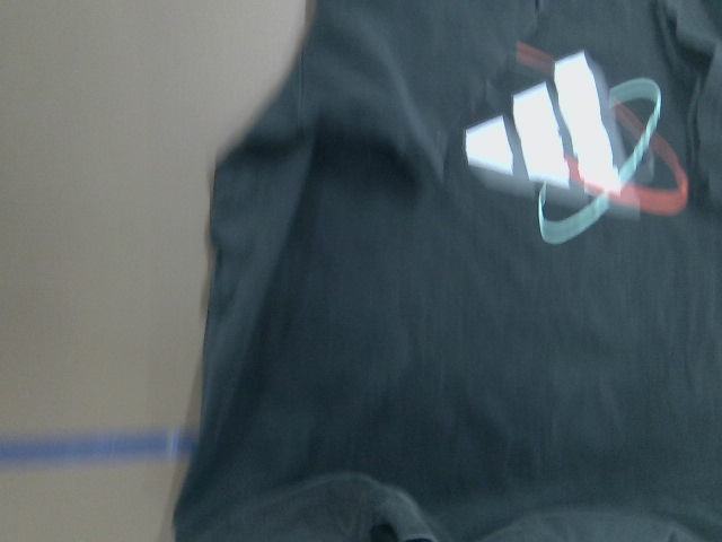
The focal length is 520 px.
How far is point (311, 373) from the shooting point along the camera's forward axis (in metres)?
0.321

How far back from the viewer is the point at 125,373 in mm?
287

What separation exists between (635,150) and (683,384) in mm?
197

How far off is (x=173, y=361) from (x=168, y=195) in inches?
3.73

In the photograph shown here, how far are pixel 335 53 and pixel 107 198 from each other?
164 millimetres

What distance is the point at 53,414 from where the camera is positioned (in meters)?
0.274

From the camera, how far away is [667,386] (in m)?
0.425

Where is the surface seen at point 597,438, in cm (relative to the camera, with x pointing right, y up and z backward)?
(17.8, -12.4, -39.6)

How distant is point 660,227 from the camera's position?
435 millimetres

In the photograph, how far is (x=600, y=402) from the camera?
399 mm

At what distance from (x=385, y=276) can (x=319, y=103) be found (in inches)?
4.60

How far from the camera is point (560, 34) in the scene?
410 mm

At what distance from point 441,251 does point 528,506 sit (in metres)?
0.190

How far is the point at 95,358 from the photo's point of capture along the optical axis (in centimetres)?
28.3

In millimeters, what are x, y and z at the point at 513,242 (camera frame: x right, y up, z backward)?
(111, 23, -382)

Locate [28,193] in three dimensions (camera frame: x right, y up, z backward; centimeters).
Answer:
(-17.6, 4.3, -27.7)

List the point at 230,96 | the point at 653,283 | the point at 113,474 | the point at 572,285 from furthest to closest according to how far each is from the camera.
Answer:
the point at 653,283 → the point at 572,285 → the point at 230,96 → the point at 113,474

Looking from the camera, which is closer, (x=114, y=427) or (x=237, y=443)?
(x=114, y=427)

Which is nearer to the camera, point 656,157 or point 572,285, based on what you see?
point 572,285

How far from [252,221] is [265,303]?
0.162 feet

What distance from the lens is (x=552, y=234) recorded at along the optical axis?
0.395m

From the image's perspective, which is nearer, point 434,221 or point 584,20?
point 434,221

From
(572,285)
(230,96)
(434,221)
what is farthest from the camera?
(572,285)
